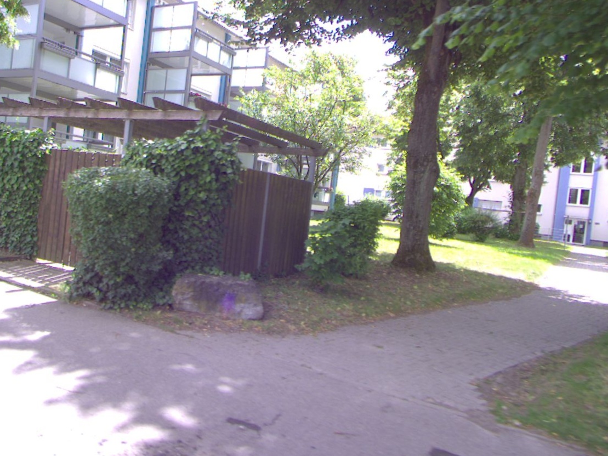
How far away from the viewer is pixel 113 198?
5.47 metres

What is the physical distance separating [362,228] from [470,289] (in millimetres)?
2561

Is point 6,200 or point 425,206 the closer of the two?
point 6,200

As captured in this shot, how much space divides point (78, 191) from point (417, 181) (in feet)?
24.1

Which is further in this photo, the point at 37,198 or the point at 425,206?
the point at 425,206

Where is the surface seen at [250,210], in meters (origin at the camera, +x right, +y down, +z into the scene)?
(-0.79, -0.25, 7.77)

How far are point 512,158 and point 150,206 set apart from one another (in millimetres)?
35937

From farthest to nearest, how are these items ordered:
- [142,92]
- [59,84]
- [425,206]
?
[142,92], [59,84], [425,206]

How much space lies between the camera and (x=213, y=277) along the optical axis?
6328 millimetres

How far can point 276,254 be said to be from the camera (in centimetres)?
864

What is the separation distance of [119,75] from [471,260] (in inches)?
501

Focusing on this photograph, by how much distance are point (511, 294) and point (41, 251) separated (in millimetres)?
8560

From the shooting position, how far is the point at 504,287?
37.7 feet

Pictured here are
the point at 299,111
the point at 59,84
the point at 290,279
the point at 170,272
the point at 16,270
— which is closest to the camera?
the point at 170,272

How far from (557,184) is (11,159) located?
5169 cm

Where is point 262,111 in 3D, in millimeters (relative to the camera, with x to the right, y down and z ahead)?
(-2175, -5782, 27659)

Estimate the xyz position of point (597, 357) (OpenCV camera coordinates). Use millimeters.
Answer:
(3188, 1365, 6518)

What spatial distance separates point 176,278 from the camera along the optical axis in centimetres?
619

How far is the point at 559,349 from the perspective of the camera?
7045 millimetres

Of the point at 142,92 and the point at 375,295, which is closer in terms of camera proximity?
the point at 375,295

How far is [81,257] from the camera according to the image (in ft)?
19.7

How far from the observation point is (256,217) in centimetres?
792

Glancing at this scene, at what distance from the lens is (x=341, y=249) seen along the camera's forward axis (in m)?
7.95
